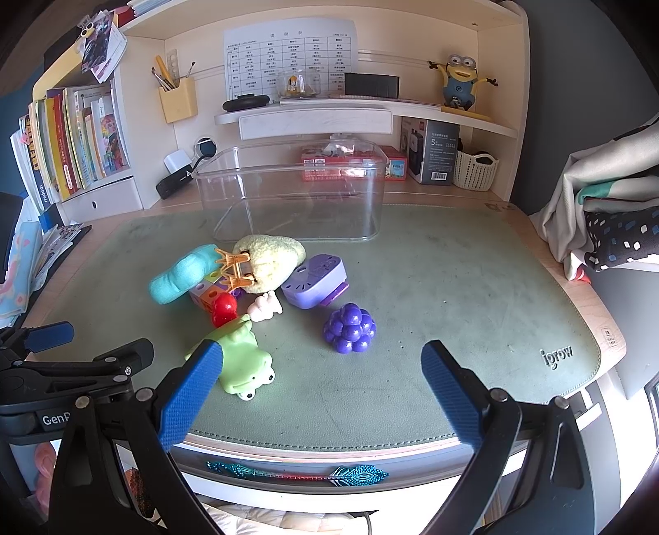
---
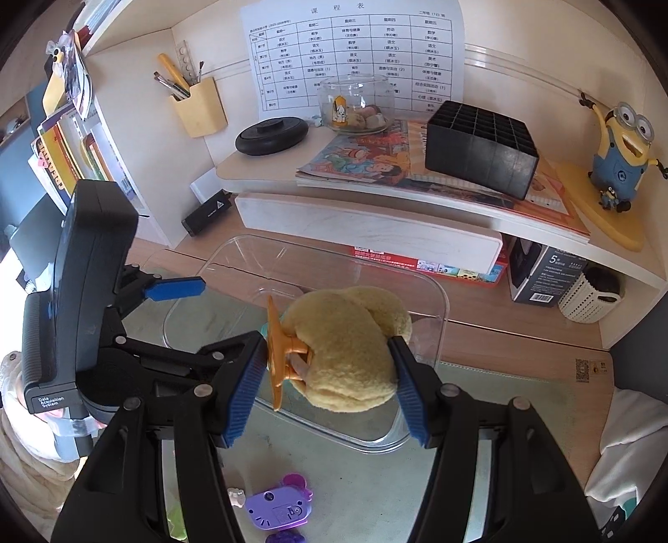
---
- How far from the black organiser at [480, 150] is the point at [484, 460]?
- 27.9 cm
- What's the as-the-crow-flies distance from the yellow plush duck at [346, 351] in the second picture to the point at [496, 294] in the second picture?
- 29.4 cm
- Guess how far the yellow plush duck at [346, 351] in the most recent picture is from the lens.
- 9.4 cm
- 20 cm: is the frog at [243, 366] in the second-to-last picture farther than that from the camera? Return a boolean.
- false
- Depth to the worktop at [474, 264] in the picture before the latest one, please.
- 26.4 cm
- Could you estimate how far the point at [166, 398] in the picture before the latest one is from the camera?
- 6.1 cm
